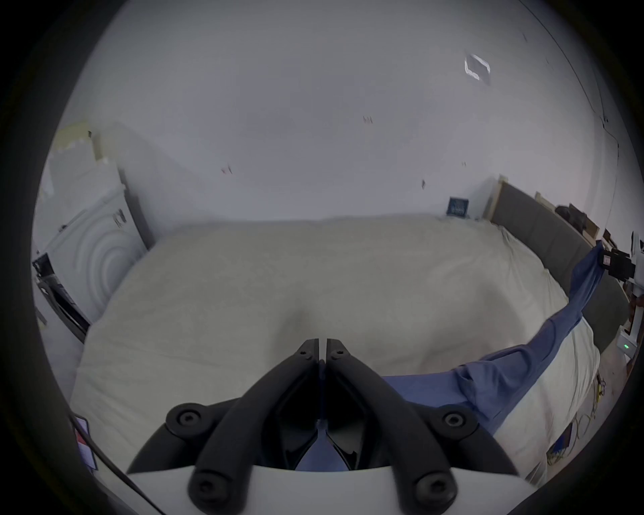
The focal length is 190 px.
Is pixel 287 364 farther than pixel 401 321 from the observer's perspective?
No

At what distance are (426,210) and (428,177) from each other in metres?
0.198

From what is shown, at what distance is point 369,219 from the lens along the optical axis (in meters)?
0.898

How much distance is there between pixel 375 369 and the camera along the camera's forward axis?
0.346 m

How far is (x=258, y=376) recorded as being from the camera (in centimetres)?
33.0

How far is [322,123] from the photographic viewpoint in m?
0.681

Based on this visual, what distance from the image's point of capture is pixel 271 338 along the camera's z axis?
0.403 meters

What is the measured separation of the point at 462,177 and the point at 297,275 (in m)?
1.085

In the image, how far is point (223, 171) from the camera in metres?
0.757

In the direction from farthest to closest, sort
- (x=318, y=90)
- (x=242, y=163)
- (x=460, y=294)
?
1. (x=242, y=163)
2. (x=318, y=90)
3. (x=460, y=294)

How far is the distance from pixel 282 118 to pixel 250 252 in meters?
0.577

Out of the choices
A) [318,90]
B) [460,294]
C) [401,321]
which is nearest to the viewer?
[401,321]

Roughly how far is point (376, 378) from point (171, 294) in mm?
662

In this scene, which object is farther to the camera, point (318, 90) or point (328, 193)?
point (328, 193)

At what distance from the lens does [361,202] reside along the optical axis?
0.921m

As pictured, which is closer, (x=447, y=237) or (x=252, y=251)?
(x=252, y=251)

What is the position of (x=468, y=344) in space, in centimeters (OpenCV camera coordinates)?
(37.6, 22.1, 36.2)

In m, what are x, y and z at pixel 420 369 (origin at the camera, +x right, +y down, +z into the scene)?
(0.213, 0.243, 0.336)

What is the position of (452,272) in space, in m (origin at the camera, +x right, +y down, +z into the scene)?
(0.458, 0.051, 0.570)

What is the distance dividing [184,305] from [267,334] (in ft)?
0.926

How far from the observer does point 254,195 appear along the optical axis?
0.849m

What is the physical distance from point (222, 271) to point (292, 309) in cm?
29.5

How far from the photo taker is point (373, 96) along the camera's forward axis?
0.610m
